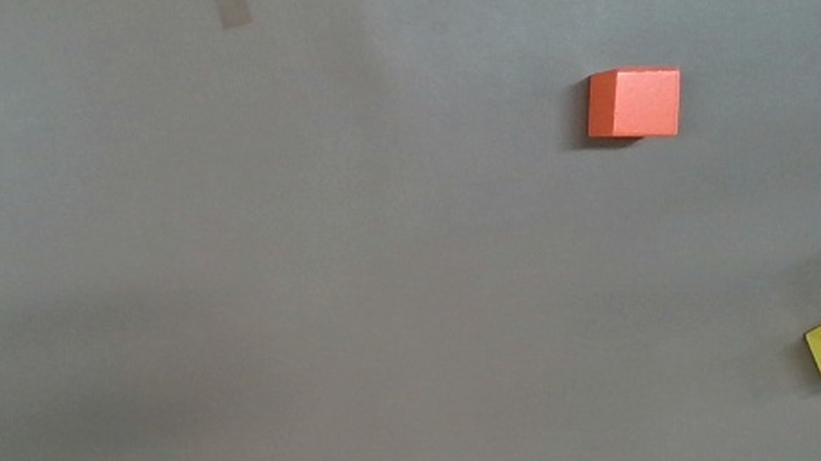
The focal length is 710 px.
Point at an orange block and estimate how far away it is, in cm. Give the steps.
Pixel: (633, 102)
Edge pixels: (634, 68), (634, 137)
Apparent size = 137 - 68 = 69 px
Actual size ≈ 5.0 cm
Distance = focal length × actual size / apparent size = 710 × 5.0 / 69 = 51.4 cm
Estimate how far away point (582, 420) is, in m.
0.60
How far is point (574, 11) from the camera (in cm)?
54.3
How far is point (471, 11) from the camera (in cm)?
54.1
